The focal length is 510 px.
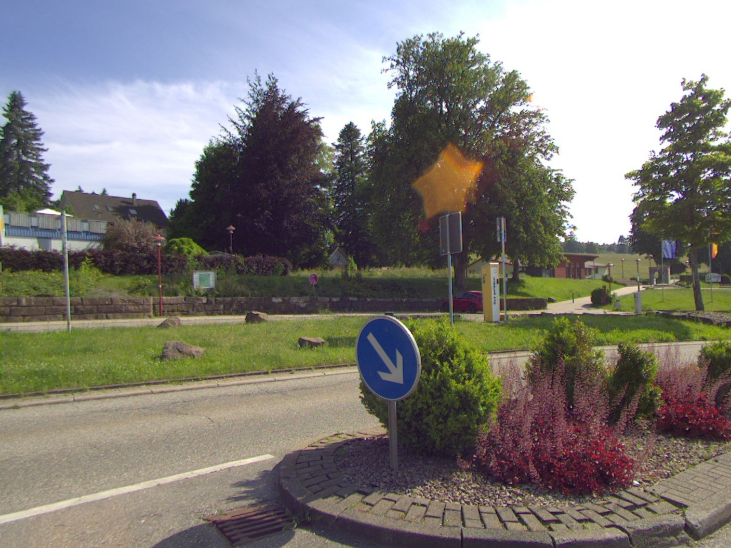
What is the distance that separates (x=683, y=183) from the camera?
23.0 m

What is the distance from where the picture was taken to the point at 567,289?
55.6m

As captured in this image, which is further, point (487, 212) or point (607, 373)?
point (487, 212)

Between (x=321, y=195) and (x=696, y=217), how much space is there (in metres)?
50.0

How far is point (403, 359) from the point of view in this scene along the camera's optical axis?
3637 mm

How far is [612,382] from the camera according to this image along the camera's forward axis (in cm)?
550

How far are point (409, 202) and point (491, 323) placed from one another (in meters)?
24.0

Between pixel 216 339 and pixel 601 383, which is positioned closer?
pixel 601 383

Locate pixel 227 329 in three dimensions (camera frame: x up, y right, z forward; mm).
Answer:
(-1310, -3416, 12609)

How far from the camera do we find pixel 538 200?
4134 centimetres

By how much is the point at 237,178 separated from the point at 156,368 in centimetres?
6059

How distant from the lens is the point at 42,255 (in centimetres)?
3177

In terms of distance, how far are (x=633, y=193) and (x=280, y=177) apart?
44.4 m

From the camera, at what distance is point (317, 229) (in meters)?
65.9

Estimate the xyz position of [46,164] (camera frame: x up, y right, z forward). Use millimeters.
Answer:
(15040, -45536, 72929)

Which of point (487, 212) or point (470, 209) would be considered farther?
point (487, 212)

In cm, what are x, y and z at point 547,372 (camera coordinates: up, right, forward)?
(-100, 194, 545)

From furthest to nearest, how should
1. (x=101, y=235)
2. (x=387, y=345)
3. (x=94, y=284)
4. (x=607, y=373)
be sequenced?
(x=101, y=235) → (x=94, y=284) → (x=607, y=373) → (x=387, y=345)

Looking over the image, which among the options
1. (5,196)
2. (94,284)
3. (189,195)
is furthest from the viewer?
(189,195)

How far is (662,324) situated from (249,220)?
158ft

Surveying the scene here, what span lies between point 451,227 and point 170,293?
53.4ft

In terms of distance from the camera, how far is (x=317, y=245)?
74515 mm

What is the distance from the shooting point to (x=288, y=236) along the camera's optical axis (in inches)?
2388
